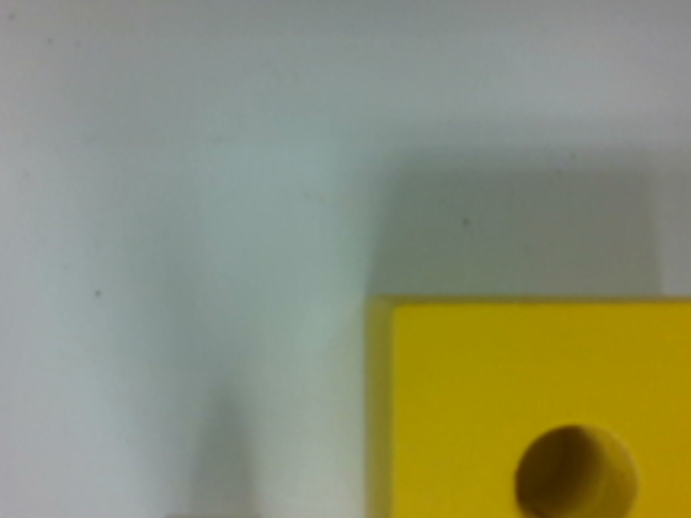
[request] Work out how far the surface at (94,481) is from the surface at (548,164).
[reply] 0.08 m.
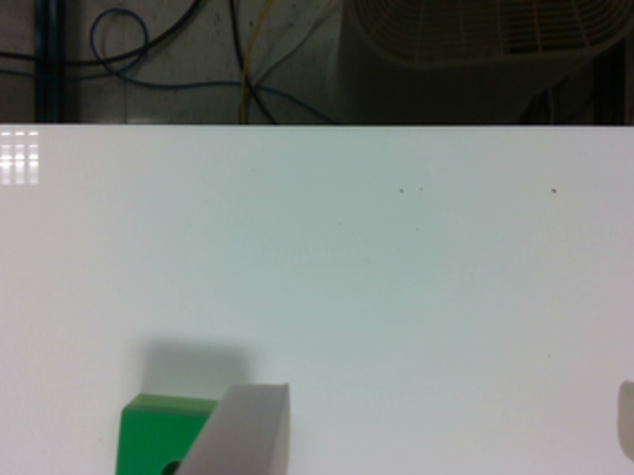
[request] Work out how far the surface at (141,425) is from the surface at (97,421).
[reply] 0.05 m.
